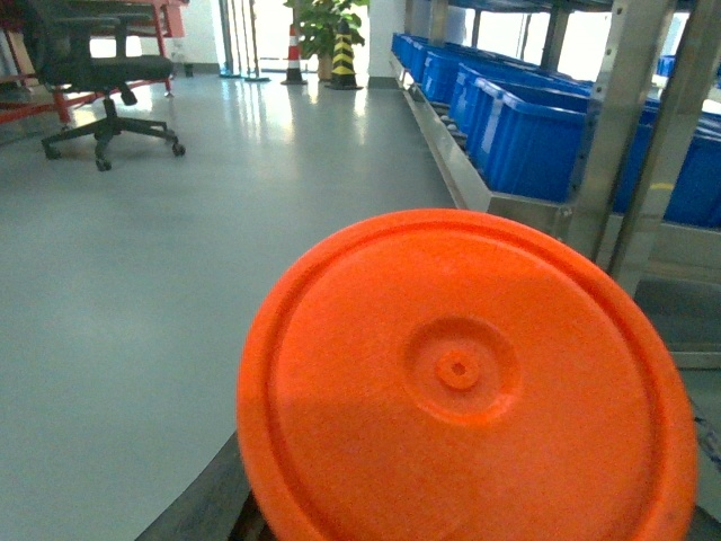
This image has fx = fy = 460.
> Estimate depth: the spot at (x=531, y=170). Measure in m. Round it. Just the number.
0.80
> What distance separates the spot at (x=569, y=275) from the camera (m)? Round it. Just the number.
0.07
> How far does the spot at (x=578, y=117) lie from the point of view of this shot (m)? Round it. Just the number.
0.74
